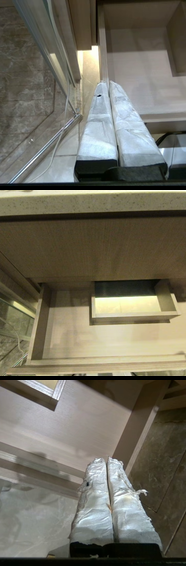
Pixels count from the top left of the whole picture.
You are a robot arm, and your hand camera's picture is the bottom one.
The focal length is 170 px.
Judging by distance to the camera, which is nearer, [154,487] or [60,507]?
[154,487]

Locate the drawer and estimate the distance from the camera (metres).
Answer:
(80,431), 0.486 metres

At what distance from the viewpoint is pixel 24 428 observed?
17.34 inches

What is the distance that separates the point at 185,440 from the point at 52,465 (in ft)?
1.218

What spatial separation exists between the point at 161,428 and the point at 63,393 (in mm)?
330

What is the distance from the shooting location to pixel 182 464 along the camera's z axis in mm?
436

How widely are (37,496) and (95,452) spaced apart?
0.385 m

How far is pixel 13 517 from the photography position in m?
0.743

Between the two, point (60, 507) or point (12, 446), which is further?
point (60, 507)

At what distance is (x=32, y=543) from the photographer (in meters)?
0.788

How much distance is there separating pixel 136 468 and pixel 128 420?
0.176m

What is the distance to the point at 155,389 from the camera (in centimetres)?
45.7

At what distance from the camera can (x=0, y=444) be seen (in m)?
0.423

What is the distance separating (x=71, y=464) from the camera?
0.504 m

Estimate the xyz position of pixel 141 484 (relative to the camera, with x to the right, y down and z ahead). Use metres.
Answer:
(0.160, 0.039, 0.556)

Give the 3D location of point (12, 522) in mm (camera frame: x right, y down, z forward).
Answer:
(-363, 224, 746)

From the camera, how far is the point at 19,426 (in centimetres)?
43.6
